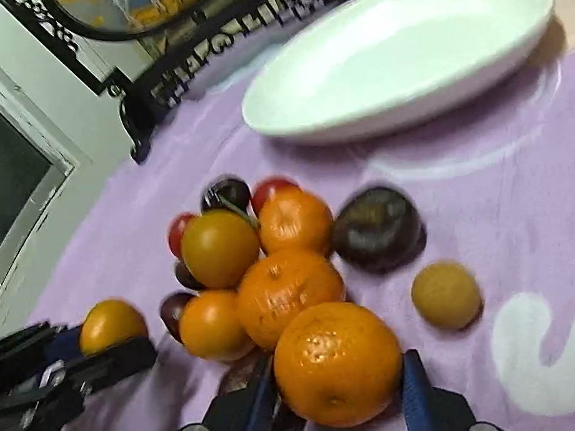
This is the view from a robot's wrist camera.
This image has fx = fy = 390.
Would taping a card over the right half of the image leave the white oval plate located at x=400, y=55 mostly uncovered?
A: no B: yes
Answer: A
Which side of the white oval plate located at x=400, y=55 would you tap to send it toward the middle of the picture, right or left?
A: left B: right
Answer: B
